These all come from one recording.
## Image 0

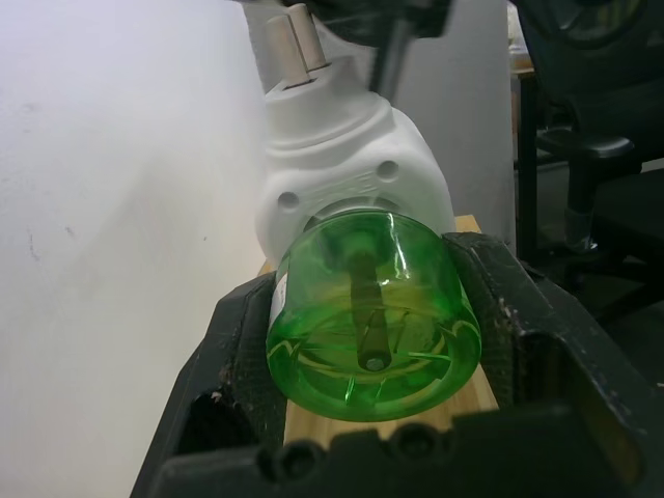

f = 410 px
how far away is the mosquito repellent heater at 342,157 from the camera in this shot Maybe 0.105 m.
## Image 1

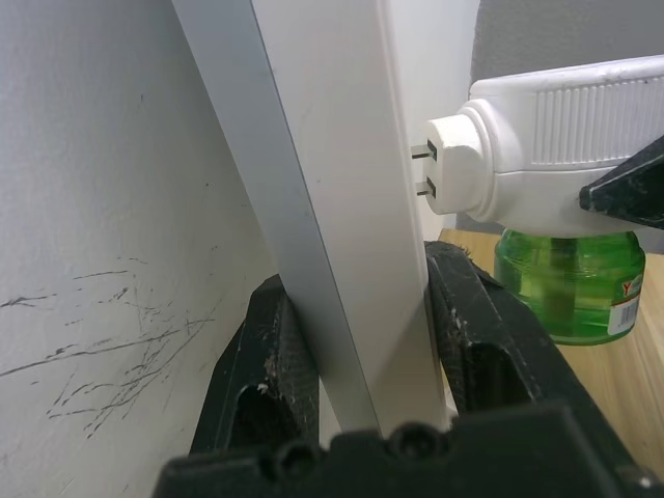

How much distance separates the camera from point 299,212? The camera is 0.069 m from point 299,212.
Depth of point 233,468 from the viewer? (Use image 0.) Maybe 0.058 m.
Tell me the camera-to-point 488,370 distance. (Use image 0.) Around 0.076 m.
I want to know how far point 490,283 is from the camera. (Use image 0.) 0.074 m or so.
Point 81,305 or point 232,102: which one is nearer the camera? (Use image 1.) I'd say point 232,102.
